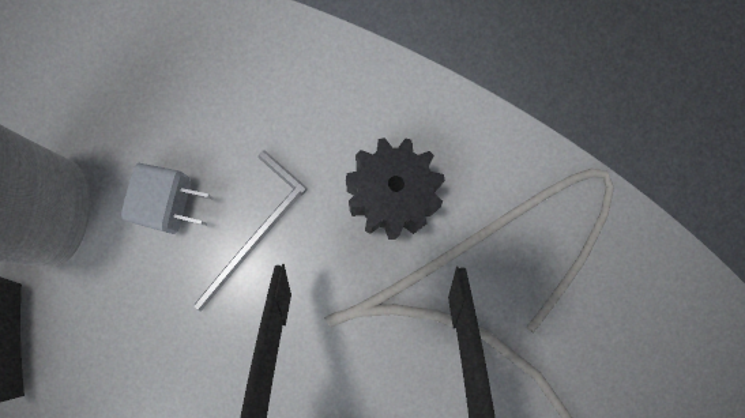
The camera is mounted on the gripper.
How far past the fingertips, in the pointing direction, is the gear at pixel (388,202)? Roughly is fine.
3cm
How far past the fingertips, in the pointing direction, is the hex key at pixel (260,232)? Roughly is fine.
3cm
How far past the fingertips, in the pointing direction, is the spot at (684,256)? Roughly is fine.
3cm
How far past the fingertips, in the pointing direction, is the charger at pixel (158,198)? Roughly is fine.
3cm
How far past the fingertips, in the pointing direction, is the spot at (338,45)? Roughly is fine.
11cm
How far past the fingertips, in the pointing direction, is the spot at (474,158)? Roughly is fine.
7cm
